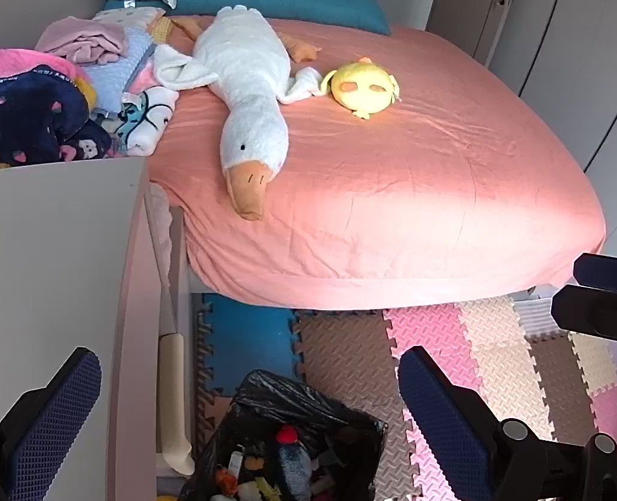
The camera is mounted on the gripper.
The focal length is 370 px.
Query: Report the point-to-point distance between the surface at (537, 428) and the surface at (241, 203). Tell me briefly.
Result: My estimate is 116.2 cm.
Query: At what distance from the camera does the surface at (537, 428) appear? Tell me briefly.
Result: That's 95.1 cm.
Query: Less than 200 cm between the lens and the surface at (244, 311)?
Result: yes
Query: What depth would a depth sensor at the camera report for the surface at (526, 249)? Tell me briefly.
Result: About 101.1 cm.
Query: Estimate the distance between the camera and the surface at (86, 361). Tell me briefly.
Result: Approximately 9.1 cm.
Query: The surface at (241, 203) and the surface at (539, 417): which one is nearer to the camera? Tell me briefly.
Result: Should be the surface at (241, 203).
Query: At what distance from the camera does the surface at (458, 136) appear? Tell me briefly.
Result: That's 103.8 cm.
